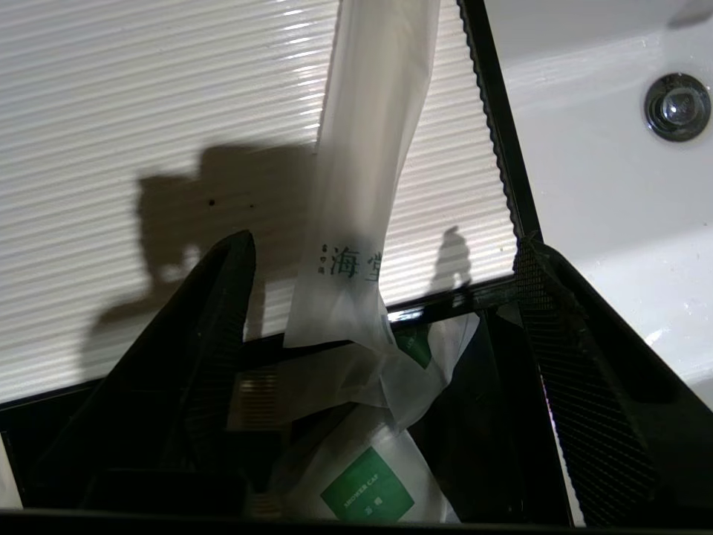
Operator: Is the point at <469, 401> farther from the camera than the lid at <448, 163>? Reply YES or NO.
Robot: YES
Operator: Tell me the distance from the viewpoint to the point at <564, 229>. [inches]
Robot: about 15.4 inches
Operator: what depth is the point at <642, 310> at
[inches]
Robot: about 15.4 inches
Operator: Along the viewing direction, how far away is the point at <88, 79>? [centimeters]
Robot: about 16.6 centimeters
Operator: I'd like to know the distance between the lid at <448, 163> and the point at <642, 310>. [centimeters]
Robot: about 29.2 centimeters
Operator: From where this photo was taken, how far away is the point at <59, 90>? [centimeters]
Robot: about 16.5 centimeters
